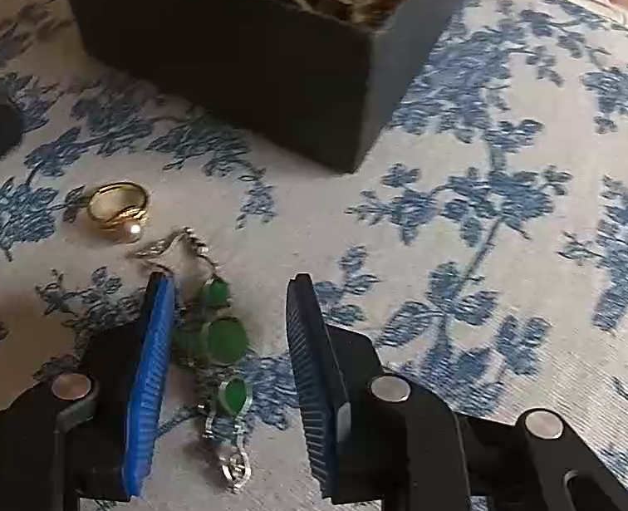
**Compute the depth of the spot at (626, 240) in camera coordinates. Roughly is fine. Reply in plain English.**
The camera is 156 mm from the spot at (626, 240).

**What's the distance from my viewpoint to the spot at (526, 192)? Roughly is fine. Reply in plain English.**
Close to 164 mm.

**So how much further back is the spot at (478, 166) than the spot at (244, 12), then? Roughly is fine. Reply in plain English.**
About 42 mm further away.

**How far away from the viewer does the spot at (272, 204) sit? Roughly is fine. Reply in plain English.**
About 157 mm from the camera.

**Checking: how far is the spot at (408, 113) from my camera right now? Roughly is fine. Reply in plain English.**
179 mm.

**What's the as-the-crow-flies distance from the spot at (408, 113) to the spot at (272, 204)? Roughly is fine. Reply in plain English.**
About 63 mm.

